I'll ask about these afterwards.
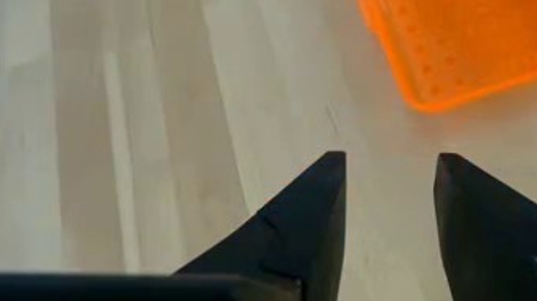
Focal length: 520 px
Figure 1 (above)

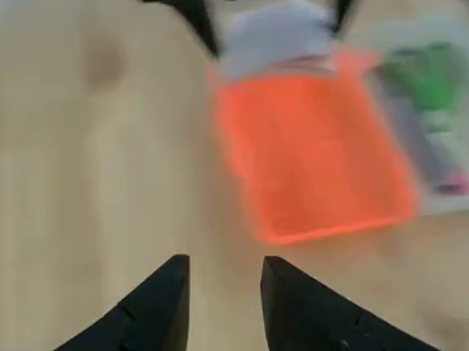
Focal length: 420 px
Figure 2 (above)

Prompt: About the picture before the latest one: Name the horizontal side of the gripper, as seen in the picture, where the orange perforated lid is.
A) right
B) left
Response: A

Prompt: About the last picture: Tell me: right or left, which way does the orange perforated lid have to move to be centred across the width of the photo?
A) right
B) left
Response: B

